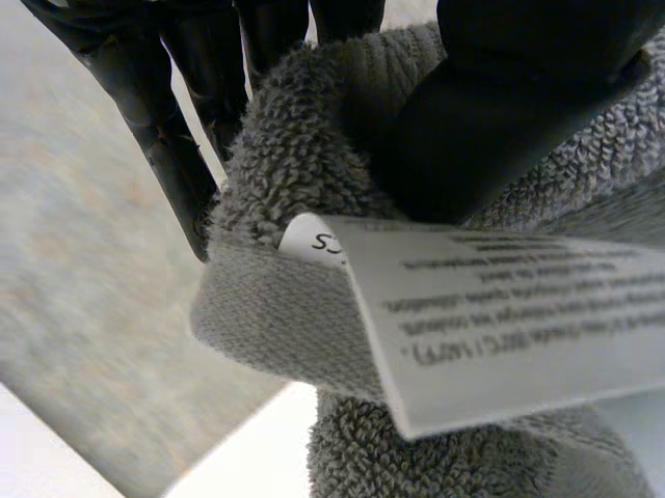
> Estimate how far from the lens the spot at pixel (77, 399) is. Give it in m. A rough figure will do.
The depth is 0.62 meters.
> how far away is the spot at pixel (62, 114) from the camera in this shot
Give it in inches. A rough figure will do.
I'd estimate 23 inches.
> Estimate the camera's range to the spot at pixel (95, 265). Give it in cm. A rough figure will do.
Somewhere near 62 centimeters.
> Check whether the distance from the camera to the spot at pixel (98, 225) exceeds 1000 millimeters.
no
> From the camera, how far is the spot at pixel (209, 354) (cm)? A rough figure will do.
I'd say 68 centimeters.
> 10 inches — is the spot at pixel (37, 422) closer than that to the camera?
no
